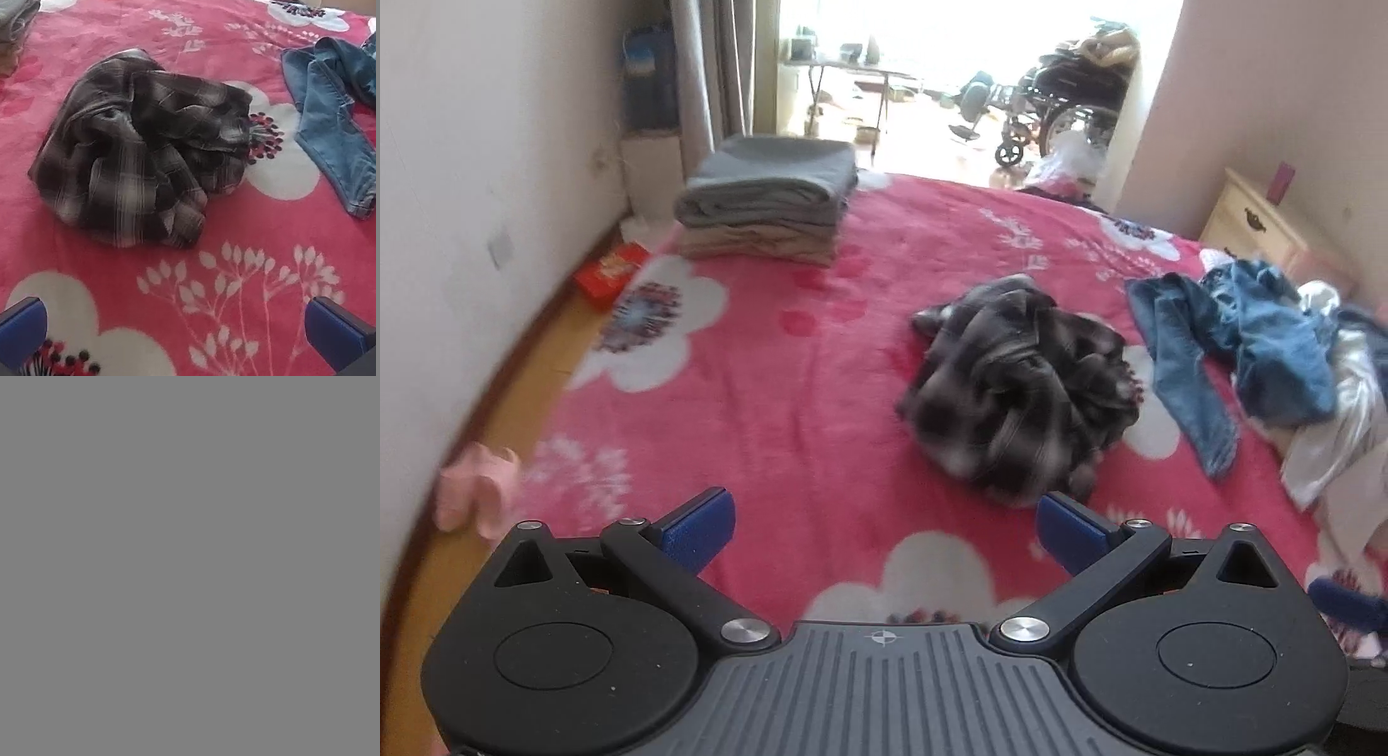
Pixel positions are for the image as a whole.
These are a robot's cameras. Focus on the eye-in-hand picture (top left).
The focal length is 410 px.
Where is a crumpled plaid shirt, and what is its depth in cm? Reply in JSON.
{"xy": [140, 156], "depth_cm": 37.0}
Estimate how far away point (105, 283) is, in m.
0.391
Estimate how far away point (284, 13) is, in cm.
80.4
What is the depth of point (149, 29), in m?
0.720
